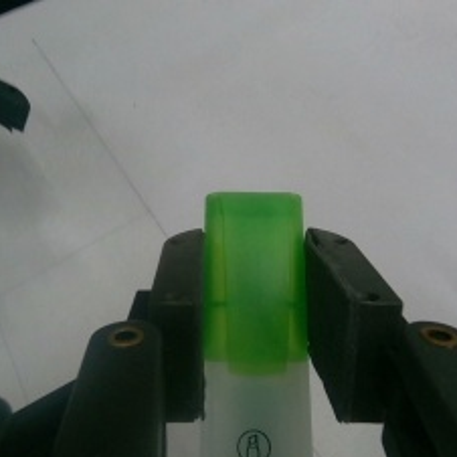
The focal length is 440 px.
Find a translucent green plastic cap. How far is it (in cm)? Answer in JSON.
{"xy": [253, 221], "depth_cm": 9.3}
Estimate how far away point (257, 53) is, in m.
0.296
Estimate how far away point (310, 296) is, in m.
0.089
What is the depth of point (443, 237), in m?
0.209
